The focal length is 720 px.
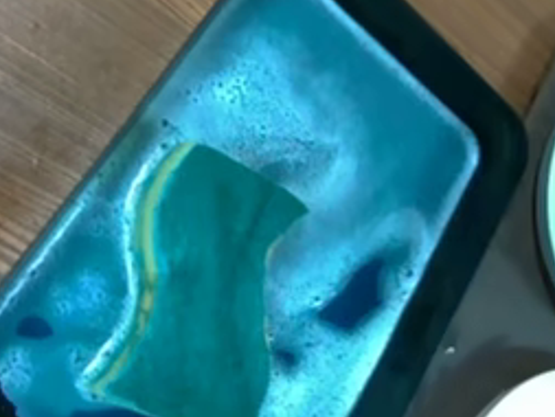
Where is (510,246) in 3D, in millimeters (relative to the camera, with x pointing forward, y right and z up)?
(422, 141, -23)

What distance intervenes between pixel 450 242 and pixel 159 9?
0.201m

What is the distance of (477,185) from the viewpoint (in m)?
0.409

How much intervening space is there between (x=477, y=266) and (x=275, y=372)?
13.6 centimetres

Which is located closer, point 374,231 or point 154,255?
point 154,255

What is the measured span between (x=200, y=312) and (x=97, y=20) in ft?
0.456

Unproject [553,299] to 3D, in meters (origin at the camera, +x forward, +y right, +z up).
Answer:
(0.435, 0.174, -0.058)

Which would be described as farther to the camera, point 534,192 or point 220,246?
point 534,192

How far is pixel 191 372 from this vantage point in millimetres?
335

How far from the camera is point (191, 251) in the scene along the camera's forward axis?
330 millimetres

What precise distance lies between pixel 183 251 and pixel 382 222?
112mm

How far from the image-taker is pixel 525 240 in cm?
42.7

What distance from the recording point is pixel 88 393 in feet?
1.041

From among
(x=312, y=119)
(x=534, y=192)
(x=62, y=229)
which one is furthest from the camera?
(x=534, y=192)

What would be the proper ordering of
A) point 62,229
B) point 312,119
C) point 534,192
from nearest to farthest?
point 62,229
point 312,119
point 534,192

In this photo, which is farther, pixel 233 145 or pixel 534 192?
pixel 534 192

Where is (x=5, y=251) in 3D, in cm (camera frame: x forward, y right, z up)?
(30.8, -10.9, -1.7)

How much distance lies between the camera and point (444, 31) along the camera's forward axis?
0.407 meters

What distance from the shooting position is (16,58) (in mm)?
311

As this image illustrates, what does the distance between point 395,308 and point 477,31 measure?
0.572 feet

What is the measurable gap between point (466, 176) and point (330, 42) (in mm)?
113

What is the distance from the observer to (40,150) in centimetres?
31.4

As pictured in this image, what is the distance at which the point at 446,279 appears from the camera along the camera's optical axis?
39.8 centimetres
